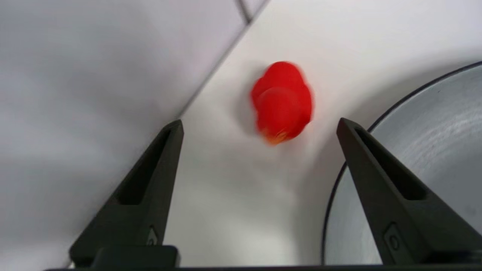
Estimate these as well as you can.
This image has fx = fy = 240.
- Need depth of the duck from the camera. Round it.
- about 6 inches
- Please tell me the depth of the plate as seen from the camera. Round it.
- about 6 inches
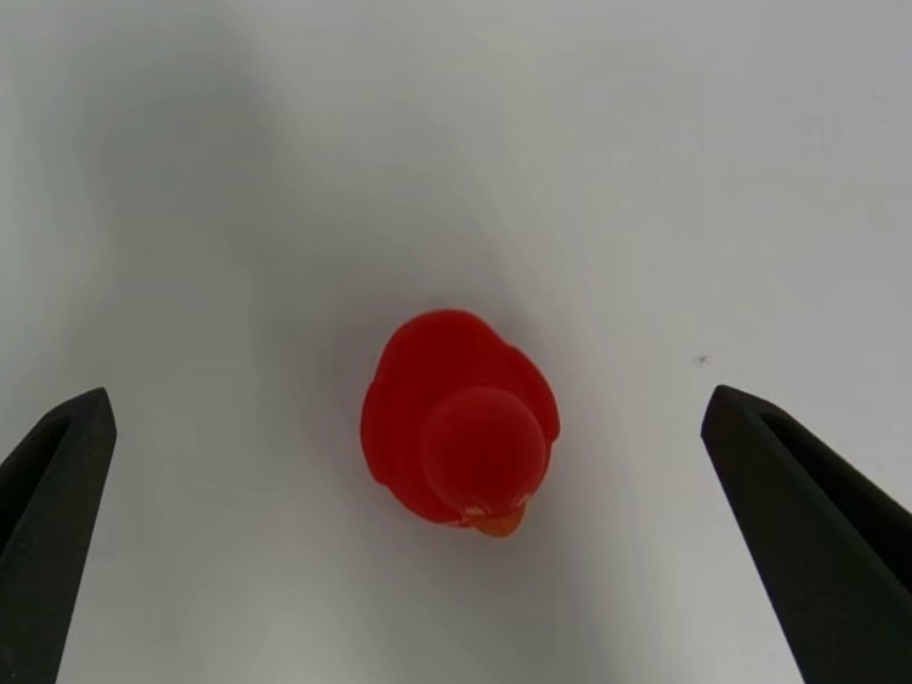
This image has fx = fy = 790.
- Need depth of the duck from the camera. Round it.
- about 7 inches
